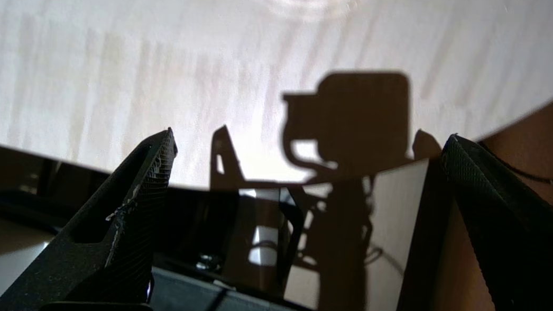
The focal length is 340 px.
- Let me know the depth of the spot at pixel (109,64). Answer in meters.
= 0.206
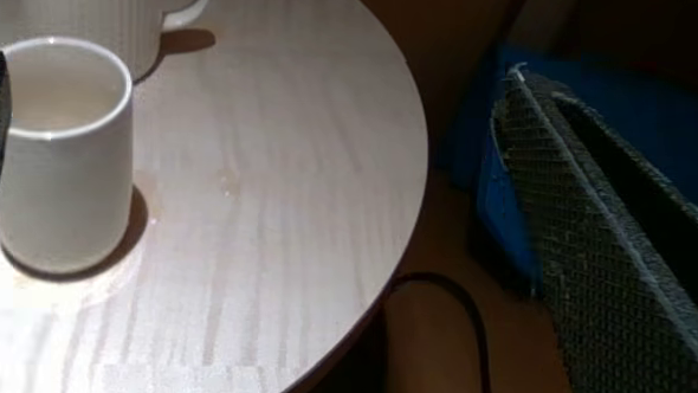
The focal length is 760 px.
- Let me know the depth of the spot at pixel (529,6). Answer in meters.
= 0.884
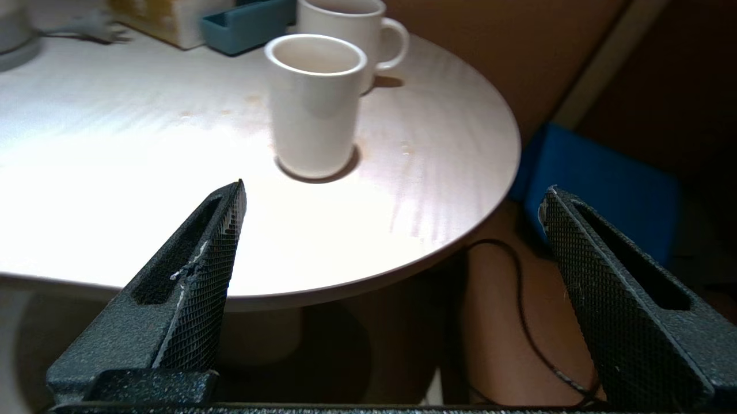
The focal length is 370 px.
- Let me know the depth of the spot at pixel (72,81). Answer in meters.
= 0.394
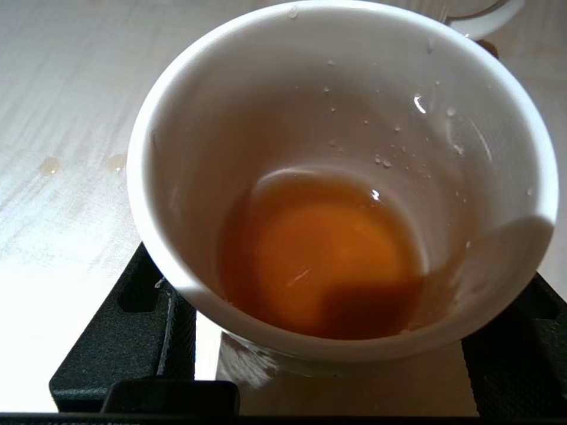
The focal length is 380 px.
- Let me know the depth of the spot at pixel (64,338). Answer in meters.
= 0.179
